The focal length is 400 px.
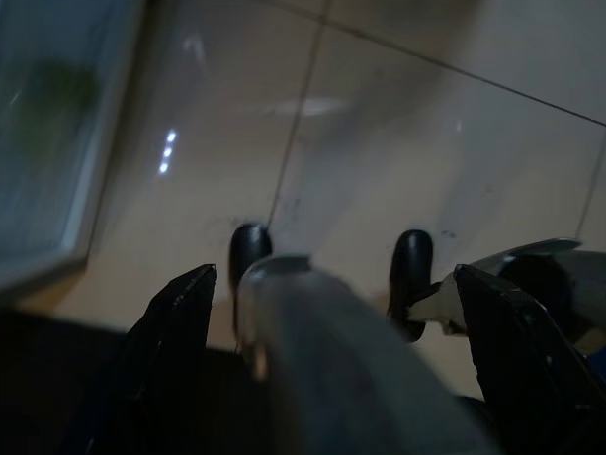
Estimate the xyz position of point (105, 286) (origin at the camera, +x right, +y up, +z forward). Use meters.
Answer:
(-0.295, -0.088, 0.591)

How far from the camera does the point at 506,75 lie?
668 millimetres

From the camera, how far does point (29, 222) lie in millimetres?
396

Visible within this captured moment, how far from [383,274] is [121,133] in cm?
45.7

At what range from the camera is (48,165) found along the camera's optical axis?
0.408m

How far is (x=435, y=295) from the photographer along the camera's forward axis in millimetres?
487

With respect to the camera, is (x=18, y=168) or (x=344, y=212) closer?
(x=18, y=168)

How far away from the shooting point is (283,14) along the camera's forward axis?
23.62 inches

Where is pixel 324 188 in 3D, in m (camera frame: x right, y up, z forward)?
(0.035, 0.063, 0.638)

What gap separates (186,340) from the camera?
3.49 inches

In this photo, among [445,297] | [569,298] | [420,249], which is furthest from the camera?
[420,249]

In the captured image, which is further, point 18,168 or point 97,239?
point 97,239

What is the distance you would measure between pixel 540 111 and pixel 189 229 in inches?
24.82

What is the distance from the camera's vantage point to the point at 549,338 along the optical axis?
3.01 inches

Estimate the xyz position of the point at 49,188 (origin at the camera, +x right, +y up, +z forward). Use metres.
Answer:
(-0.270, 0.042, 0.422)

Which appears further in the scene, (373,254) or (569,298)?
(373,254)

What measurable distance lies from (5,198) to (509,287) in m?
0.403

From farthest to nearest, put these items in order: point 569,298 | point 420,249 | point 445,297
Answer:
1. point 420,249
2. point 445,297
3. point 569,298

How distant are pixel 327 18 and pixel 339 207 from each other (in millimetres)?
293

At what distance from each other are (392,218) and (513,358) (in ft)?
1.934

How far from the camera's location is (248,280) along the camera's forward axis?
427 mm

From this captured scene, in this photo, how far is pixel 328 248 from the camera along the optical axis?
2.115ft

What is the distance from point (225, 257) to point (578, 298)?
1.521 ft
